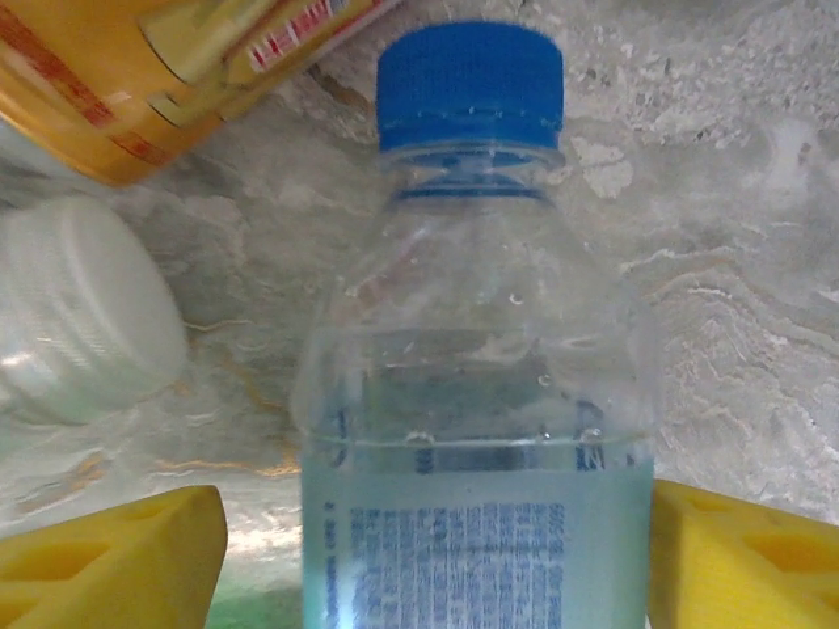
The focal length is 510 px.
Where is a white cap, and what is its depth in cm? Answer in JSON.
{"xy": [92, 326], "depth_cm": 8.5}
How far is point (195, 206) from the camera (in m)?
0.116
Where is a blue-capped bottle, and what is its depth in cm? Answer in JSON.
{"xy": [476, 405], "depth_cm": 7.2}
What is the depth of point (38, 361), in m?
0.082
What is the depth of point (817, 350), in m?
0.127
